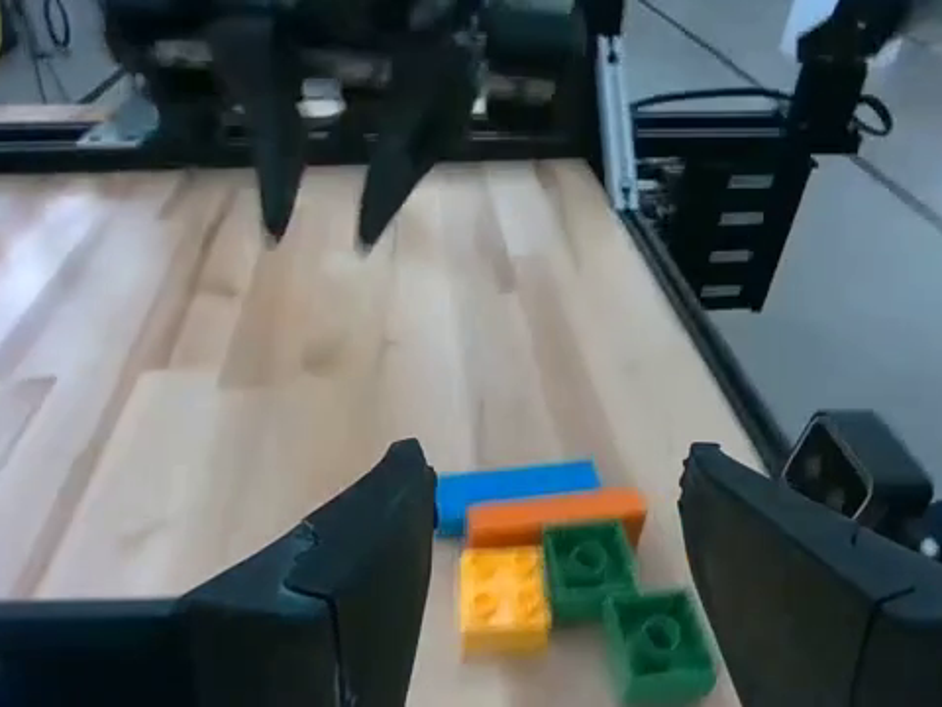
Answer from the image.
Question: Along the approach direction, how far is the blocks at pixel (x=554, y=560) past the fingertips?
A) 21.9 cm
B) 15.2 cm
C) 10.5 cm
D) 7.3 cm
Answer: C

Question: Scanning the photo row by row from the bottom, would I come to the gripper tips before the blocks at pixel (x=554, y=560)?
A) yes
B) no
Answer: B

